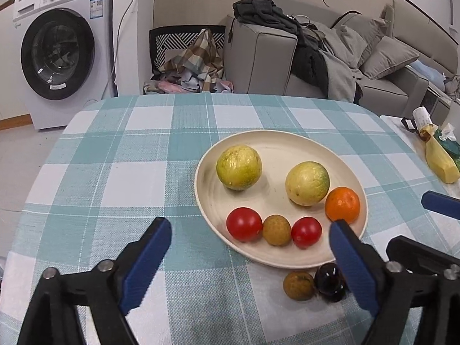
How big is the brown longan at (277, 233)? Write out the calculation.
Real size ≈ 3.0 cm
Opposite edges: (277, 214), (277, 247)
Apparent size = 247 - 214 = 33 px
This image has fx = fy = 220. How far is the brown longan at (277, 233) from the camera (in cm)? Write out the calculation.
Distance from the camera = focal length · real size / apparent size = 220 · 3.0 / 33 = 20.0 cm
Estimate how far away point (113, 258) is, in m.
0.163
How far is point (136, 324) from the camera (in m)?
0.124
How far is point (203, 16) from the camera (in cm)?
126.5
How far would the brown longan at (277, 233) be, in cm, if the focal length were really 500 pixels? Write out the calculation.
Distance from the camera = focal length · real size / apparent size = 500 · 3.0 / 33 = 45.5 cm
